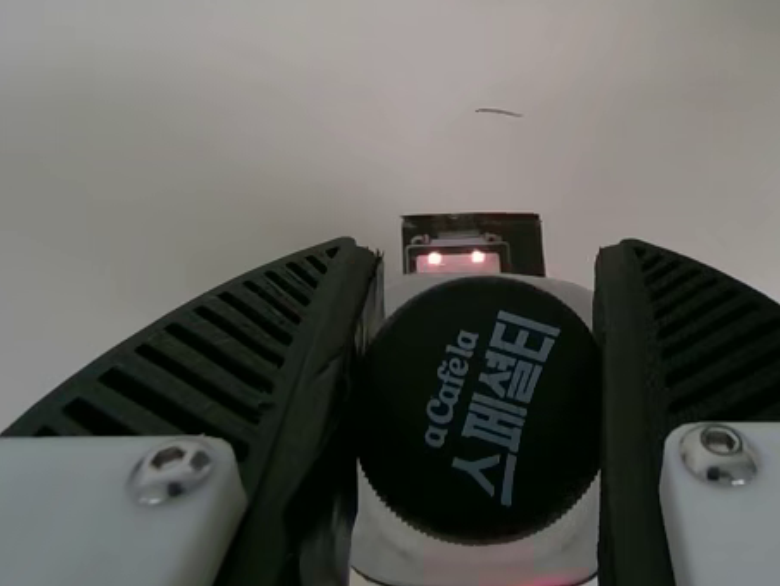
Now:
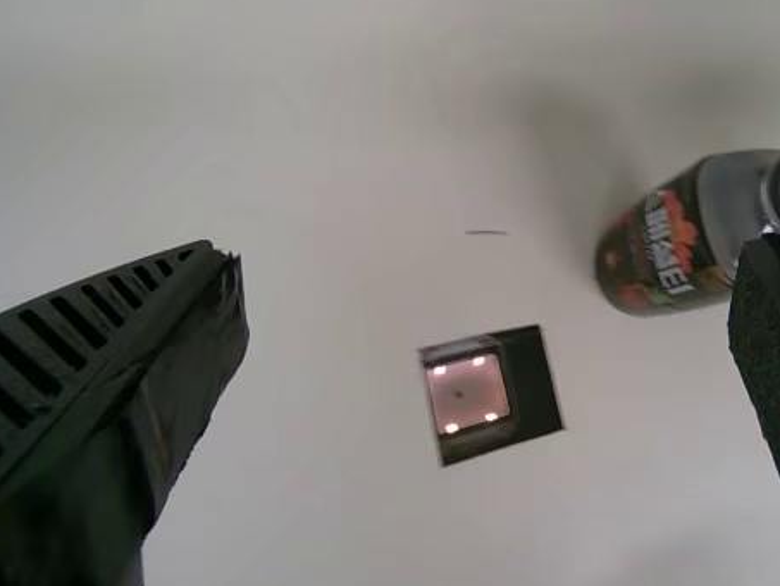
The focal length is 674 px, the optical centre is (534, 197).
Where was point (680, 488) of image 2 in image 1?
hidden
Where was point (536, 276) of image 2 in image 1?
[546, 164]
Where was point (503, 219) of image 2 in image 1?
[519, 101]
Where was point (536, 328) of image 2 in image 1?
[535, 216]
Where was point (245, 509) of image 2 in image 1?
hidden
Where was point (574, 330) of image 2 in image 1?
[581, 225]
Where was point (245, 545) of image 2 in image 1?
hidden
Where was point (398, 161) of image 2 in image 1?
[415, 28]
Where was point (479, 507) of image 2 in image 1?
hidden
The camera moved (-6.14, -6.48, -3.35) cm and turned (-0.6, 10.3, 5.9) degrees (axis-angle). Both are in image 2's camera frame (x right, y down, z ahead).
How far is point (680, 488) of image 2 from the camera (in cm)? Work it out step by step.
Same point in image 1: hidden, so can't triangulate
Estimated depth: about 38.5 cm
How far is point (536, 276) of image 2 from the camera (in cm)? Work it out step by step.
Same point in image 1: (546, 164)
Lens distortion: small
Corrected for the turn = (546, 164) rotated by (0.6, -10.3, -5.9) degrees = (420, 162)
Disparity in x = 420 - 536 = -116 px
Pixels from centre = 420 - 534 = -114 px
Depth = (focal length * move right - pixels from centre * move ahead) / disparity = (674 * (-6.14) - (-114) * (-3.35)) / (-116) = (-4138.36 - 381.9) / (-116) = -4520.26 / (-116) = 39.0 cm
